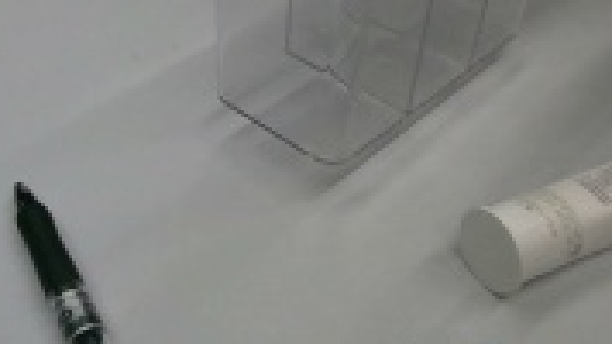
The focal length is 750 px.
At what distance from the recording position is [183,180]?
0.887 ft

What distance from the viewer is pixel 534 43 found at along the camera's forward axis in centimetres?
35.0

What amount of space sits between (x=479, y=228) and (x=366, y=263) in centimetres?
3.7

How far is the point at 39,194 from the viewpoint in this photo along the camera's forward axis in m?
0.261

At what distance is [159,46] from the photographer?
339 mm

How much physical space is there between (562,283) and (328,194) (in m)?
0.080

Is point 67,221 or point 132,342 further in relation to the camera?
point 67,221

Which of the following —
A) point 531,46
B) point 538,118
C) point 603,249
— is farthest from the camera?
point 531,46

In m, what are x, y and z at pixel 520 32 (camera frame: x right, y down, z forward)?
(0.100, -0.066, 0.357)

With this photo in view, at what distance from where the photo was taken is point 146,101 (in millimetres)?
307

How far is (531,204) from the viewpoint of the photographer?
22.8 cm

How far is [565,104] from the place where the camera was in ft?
1.023

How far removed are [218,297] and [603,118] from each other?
0.173 meters

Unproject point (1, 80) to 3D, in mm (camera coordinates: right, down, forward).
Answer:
(-133, -40, 314)

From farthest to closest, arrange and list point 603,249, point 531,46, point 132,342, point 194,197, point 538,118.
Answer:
point 531,46, point 538,118, point 194,197, point 603,249, point 132,342

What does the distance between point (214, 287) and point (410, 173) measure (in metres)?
0.087

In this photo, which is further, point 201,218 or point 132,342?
point 201,218

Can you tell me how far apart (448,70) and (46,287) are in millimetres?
161

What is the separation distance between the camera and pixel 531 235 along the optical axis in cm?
22.1

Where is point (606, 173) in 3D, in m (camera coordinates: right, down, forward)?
(0.094, 0.000, 0.245)

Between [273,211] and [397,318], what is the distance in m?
0.059

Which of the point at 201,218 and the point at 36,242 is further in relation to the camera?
the point at 201,218

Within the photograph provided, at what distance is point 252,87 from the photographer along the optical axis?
0.869ft
